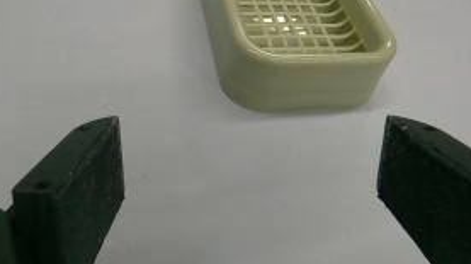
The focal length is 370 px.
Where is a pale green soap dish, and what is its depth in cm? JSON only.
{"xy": [303, 41], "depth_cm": 20.1}
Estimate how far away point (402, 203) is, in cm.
9.0
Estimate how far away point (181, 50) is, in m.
0.204
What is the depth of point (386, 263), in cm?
14.4
